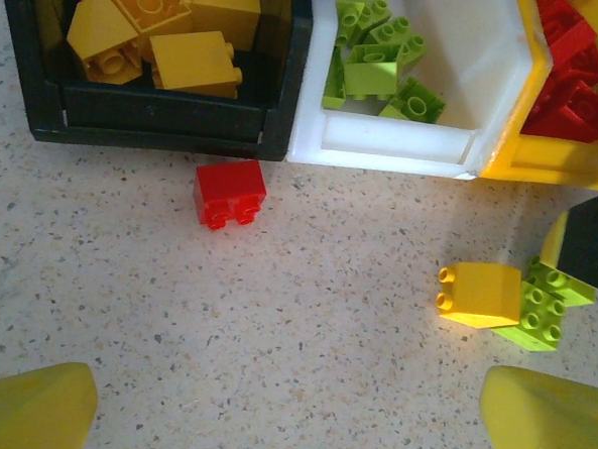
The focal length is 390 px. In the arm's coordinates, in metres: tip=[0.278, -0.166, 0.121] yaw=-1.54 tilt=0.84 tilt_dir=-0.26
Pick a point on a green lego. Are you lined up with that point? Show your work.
Green lego: at (546, 310)
Going straight down, the gripper lands at: (221, 377)
Error right in the image ≈ 0.188 m
Error up in the image ≈ 0.038 m
Image right, in the arm's axes = (cos(yaw), sin(yaw)) = (cos(-1.54), sin(-1.54)) = (0.031, -1.000)
Image up, in the arm's axes = (-sin(yaw), cos(yaw)) = (1.000, 0.031)
Move = error right · image right + error up · image up = 0.188 · (0.031, -1.000) + 0.038 · (1.000, 0.031) = (0.044, -0.187) m
Goal = tip + move = (0.278, -0.166) + (0.044, -0.187) = (0.322, -0.353) m
Length of the move = √(0.044² + (-0.187)²) = 0.192 m
Lined up (within 0.02 m)? 0.192 ≥ 0.02, so no
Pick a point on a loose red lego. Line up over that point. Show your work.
Loose red lego: at (229, 194)
Going straight down, the gripper lands at: (221, 377)
Error right in the image ≈ -0.004 m
Error up in the image ≈ 0.084 m
Image right, in the arm's axes = (cos(yaw), sin(yaw)) = (cos(-1.54), sin(-1.54)) = (0.031, -1.000)
Image up, in the arm's axes = (-sin(yaw), cos(yaw)) = (1.000, 0.031)
Move = error right · image right + error up · image up = -0.004 · (0.031, -1.000) + 0.084 · (1.000, 0.031) = (0.084, 0.007) m
Goal = tip + move = (0.278, -0.166) + (0.084, 0.007) = (0.362, -0.159) m
Length of the move = √(0.084² + 0.007²) = 0.084 m
Lined up already (within 0.02 m)? 0.084 ≥ 0.02, so no
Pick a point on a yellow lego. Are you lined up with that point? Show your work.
Yellow lego: at (479, 295)
Going straight down, the gripper lands at: (221, 377)
Error right in the image ≈ 0.138 m
Error up in the image ≈ 0.044 m
Image right, in the arm's axes = (cos(yaw), sin(yaw)) = (cos(-1.54), sin(-1.54)) = (0.031, -1.000)
Image up, in the arm's axes = (-sin(yaw), cos(yaw)) = (1.000, 0.031)
Move = error right · image right + error up · image up = 0.138 · (0.031, -1.000) + 0.044 · (1.000, 0.031) = (0.048, -0.137) m
Goal = tip + move = (0.278, -0.166) + (0.048, -0.137) = (0.326, -0.303) m
Length of the move = √(0.048² + (-0.137)²) = 0.145 m
Lined up (within 0.02 m)? 0.145 ≥ 0.02, so no
